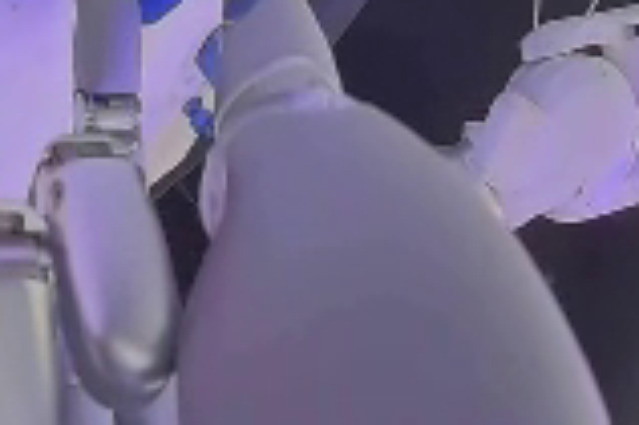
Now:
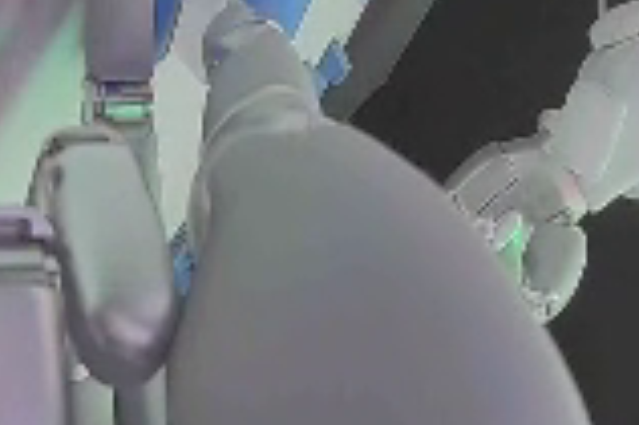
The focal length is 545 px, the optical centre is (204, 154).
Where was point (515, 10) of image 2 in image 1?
[448, 10]
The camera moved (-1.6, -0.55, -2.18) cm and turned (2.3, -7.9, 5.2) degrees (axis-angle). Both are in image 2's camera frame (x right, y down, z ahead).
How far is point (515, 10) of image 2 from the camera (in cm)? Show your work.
Same point in image 1: (448, 10)
Lens distortion: too large to triangulate
Depth by eye ≈ 70.7 cm
